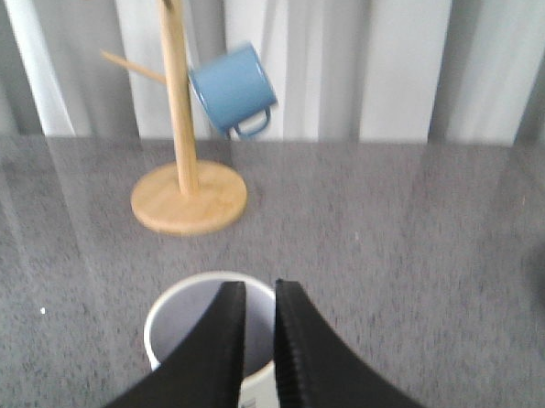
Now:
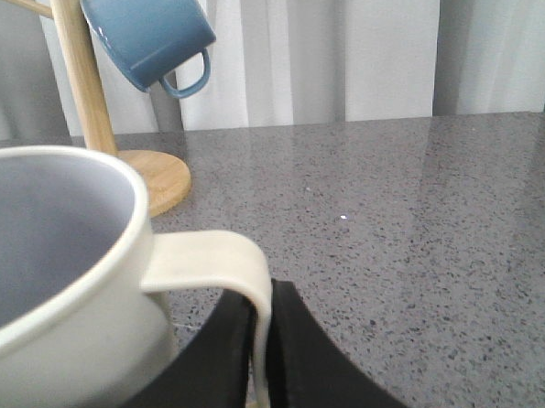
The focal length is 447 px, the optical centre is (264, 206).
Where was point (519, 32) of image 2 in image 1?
[501, 84]
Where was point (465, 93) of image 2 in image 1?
[455, 124]
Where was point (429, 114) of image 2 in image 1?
[424, 140]
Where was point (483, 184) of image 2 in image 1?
[454, 214]
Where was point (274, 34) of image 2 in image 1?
[310, 71]
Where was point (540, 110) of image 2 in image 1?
[511, 143]
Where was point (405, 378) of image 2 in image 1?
[389, 351]
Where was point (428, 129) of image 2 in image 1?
[421, 157]
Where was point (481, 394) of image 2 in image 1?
[429, 364]
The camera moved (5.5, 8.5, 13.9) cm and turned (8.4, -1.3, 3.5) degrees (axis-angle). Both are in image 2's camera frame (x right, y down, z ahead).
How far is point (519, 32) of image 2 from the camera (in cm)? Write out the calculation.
Same point in image 1: (501, 84)
Lens distortion: small
Without the rotation = (501, 84) rotated by (-8.4, 1.3, -3.5) degrees = (501, 137)
Shift in y = 137 - 32 = 105 px
Pixels from centre = 137 - 206 = -69 px
Depth = (focal length * move down - pixels from centre * move ahead) / shift = (447 * 8.5 - (-69) * 13.9) / 105 = (3799.5 - (-959.1)) / 105 = 4758.6 / 105 = 45.3 cm
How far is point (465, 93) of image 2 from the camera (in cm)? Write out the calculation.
Same point in image 1: (455, 124)
Lens distortion: small
Without the rotation = (455, 124) rotated by (-8.4, 1.3, -3.5) degrees = (460, 178)
Shift in y = 178 - 93 = 85 px
Pixels from centre = 178 - 206 = -28 px
Depth = (focal length * move down - pixels from centre * move ahead) / shift = (447 * 8.5 - (-28) * 13.9) / 85 = (3799.5 - (-389.2)) / 85 = 4188.7 / 85 = 49.3 cm
